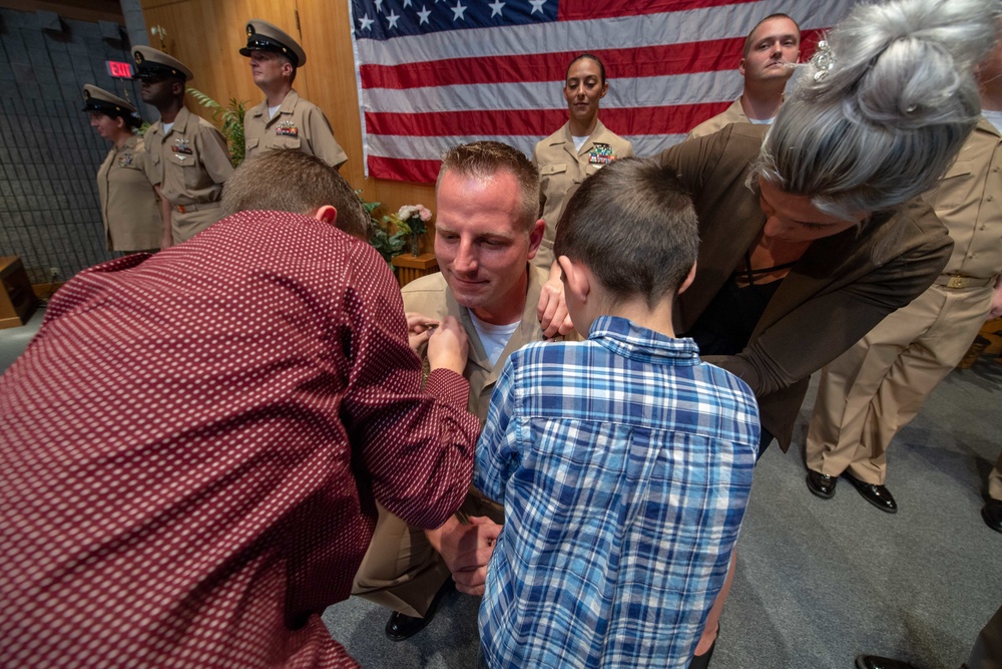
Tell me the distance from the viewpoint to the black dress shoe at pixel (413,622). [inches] 52.9 inches
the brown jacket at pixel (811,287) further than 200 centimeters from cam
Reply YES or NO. NO
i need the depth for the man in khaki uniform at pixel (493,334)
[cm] 123.7 centimeters
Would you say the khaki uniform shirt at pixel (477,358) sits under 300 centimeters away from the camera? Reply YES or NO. YES
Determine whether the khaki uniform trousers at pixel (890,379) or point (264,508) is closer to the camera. point (264,508)
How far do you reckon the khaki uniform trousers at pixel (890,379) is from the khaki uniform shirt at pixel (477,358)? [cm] 149.4 centimeters
